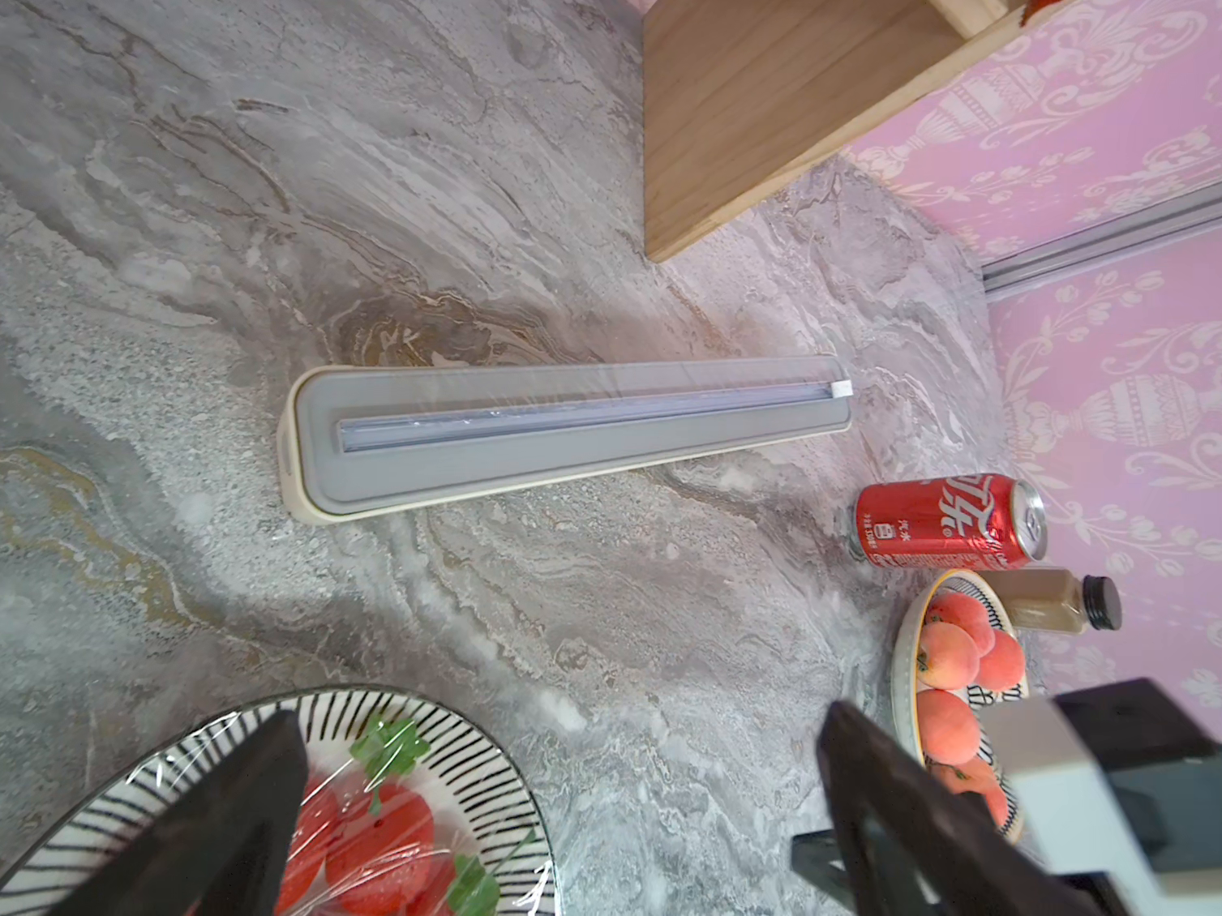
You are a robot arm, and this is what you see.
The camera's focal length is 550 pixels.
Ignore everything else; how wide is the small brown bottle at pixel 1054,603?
Roughly 5.3 cm
